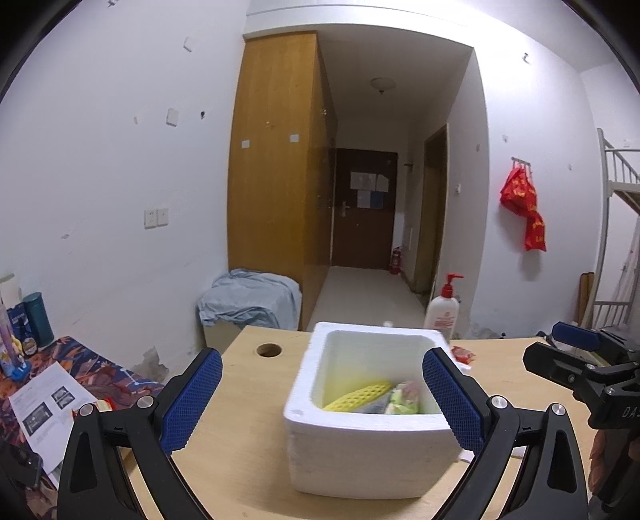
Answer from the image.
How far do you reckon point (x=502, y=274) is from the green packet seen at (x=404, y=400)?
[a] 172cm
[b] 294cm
a

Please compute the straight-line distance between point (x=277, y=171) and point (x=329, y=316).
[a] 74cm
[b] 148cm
b

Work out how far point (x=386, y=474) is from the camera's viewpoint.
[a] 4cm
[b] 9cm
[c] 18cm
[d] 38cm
c

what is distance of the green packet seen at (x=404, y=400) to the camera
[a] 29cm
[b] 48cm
a

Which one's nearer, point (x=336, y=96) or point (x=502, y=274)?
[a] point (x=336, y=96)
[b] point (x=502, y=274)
b

